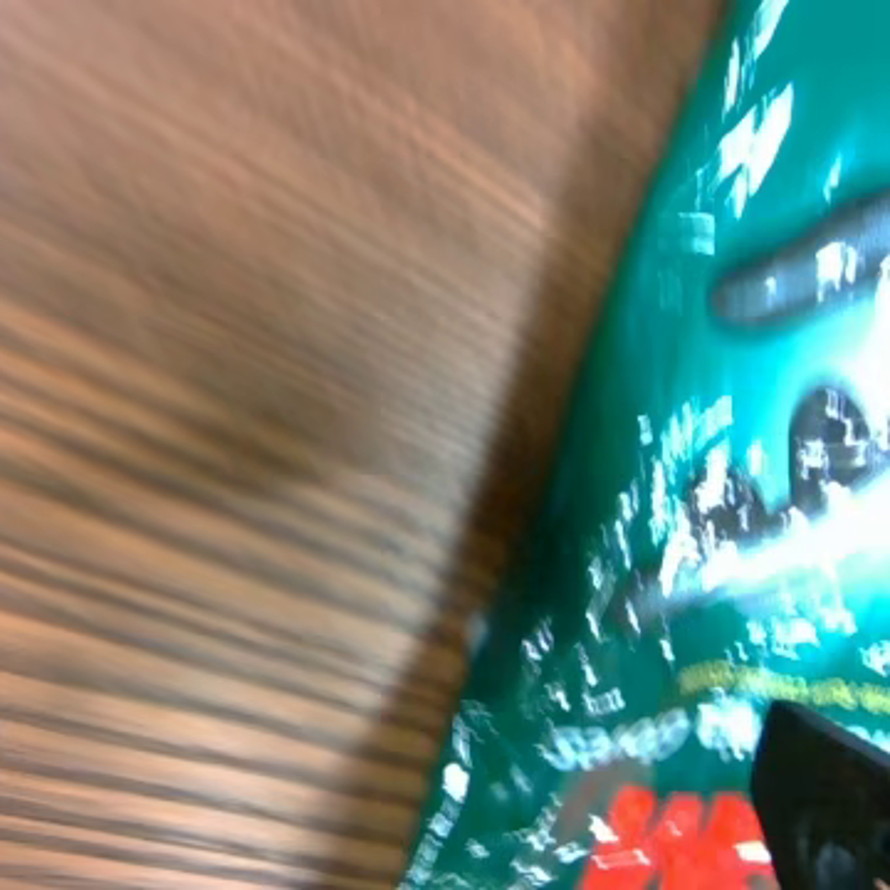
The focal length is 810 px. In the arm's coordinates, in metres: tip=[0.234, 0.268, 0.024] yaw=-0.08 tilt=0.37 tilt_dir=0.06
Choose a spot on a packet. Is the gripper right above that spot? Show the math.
Packet: at (878, 344)
Going straight down, the gripper lands at: (292, 588)
Error right in the image ≈ 0.088 m
Error up in the image ≈ 0.036 m
Image right, in the arm's axes = (cos(yaw), sin(yaw)) = (cos(-0.08), sin(-0.08)) = (0.997, -0.080)
Image up, in the arm's axes = (-sin(yaw), cos(yaw)) = (0.080, 0.997)
Move = error right · image right + error up · image up = 0.088 · (0.997, -0.080) + 0.036 · (0.080, 0.997) = (0.091, 0.029) m
Target = tip + move = (0.234, 0.268) + (0.091, 0.029) = (0.325, 0.297) m
Distance to move = √(0.091² + 0.029²) = 0.096 m
Lined up (within 0.02 m)? 0.096 ≥ 0.02, so no
